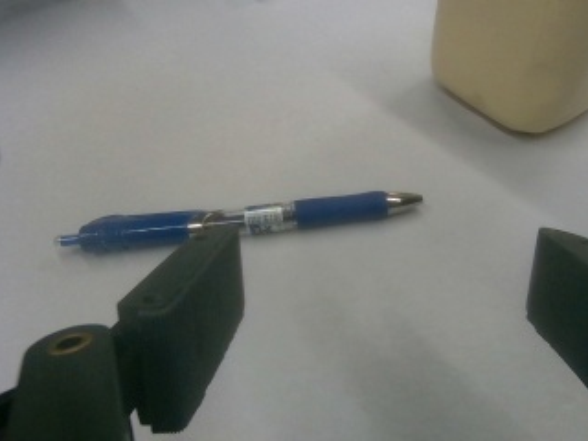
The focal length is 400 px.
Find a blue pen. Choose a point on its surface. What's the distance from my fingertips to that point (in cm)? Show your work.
Where the fingertips would meet: at (380, 244), depth ≈ 11.2 cm
Blue pen: at (118, 232), depth ≈ 15.7 cm
Forward = object depth - fingertip depth = 15.7 - 11.2 = 4.5 cm
Right of the fingertips ≈ -9.9 cm
Down from the fingertips ≈ -0.2 cm
Straight-line distance = √(forward² + right² + down²) = √(4.5² + (-9.9)² + (-0.2)²) = 10.9 cm
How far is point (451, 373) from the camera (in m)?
0.13
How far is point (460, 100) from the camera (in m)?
0.23
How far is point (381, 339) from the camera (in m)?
0.14
